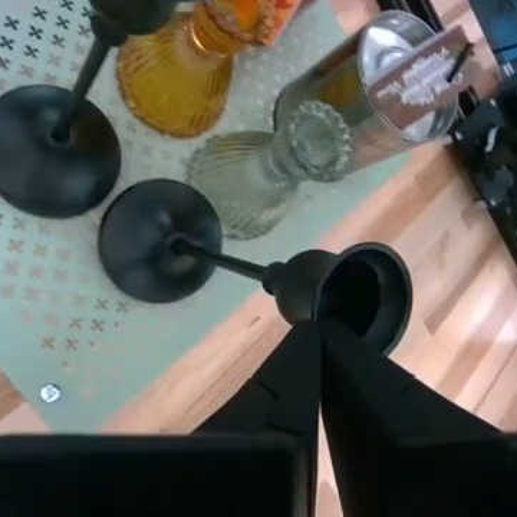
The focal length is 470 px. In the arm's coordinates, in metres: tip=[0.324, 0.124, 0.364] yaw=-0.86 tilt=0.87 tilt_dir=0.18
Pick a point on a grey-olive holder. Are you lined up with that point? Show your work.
Grey-olive holder: at (267, 164)
Going straight down, the gripper lands at: (129, 400)
Offset right in the picture ≈ 0.041 m
Offset up in the picture ≈ 0.118 m
Picture right, in the arm's axes = (cos(yaw), sin(yaw)) = (cos(-0.86), sin(-0.86)) = (0.652, -0.758)
Picture up, in the arm's axes = (-sin(yaw), cos(yaw)) = (0.758, 0.652)
Move = offset right × picture right + offset up × picture up = 0.041 × (0.652, -0.758) + 0.118 × (0.758, 0.652) = (0.116, 0.046) m
Goal = tip + move = (0.324, 0.124) + (0.116, 0.046) = (0.440, 0.170) m
Length of the move = √(0.116² + 0.046²) = 0.125 m
Lined up (within 0.02 m)? 0.125 ≥ 0.02, so no
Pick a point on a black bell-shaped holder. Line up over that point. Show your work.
Black bell-shaped holder: at (45, 129)
Going straight down, the gripper lands at: (129, 400)
Offset right in the picture ≈ -0.067 m
Offset up in the picture ≈ 0.122 m
Picture right, in the arm's axes = (cos(yaw), sin(yaw)) = (cos(-0.86), sin(-0.86)) = (0.652, -0.758)
Picture up, in the arm's axes = (-sin(yaw), cos(yaw)) = (0.758, 0.652)
Move = offset right × picture right + offset up × picture up = -0.067 × (0.652, -0.758) + 0.122 × (0.758, 0.652) = (0.049, 0.130) m
Goal = tip + move = (0.324, 0.124) + (0.049, 0.130) = (0.373, 0.254) m
Length of the move = √(0.049² + 0.130²) = 0.139 m
Lined up to begin with (within 0.02 m)? 0.139 ≥ 0.02, so no
